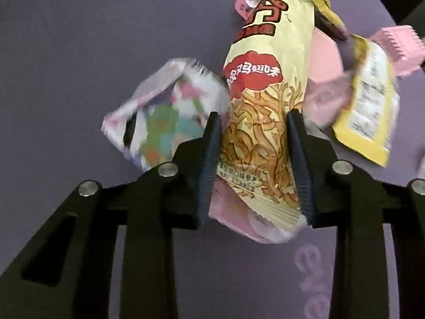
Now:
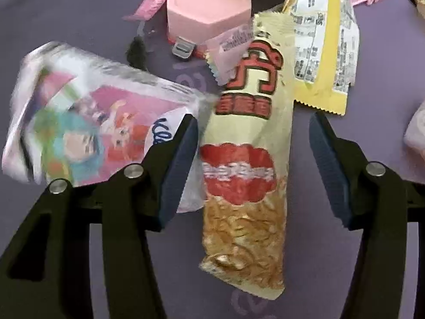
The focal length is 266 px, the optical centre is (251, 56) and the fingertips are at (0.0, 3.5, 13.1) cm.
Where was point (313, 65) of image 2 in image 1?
[375, 127]
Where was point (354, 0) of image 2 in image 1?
[395, 74]
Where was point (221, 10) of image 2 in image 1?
[325, 70]
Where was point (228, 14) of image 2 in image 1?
[329, 76]
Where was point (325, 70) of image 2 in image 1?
[380, 132]
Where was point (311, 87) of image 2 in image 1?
[372, 145]
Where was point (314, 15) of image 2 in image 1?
[377, 84]
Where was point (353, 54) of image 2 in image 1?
[394, 120]
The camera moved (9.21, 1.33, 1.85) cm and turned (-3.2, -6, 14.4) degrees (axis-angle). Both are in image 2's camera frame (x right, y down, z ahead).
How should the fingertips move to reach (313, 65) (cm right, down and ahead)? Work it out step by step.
In image 1: (375, 127)
Lens distortion: too large to triangulate
Depth ≈ 16.7 cm
Right of the camera = (x - centre x) · depth / focal length = (313 - 251) · 16.7 / 266 = 3.9 cm
Down from the camera = (y - centre y) · depth / focal length = (65 - 56) · 16.7 / 266 = 0.6 cm
Offset = (right, down, depth) - fingertips = (3.9, 0.6, 16.7) - (0.0, 3.5, 13.1) = (3.9, -2.9, 3.6) cm
Is that point where the fingertips would close? no
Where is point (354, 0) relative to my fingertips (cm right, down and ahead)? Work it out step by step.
In image 1: (395, 74)
Lens distortion: too large to triangulate
Depth ≈ 23.9 cm
Right of the camera ≈ 10.0 cm
Down from the camera ≈ -5.4 cm
Offset = (right, down, depth) - fingertips = (10.0, -5.4, 23.9) - (0.0, 3.5, 13.1) = (10.0, -8.9, 10.8) cm
Is that point where the fingertips would close? no
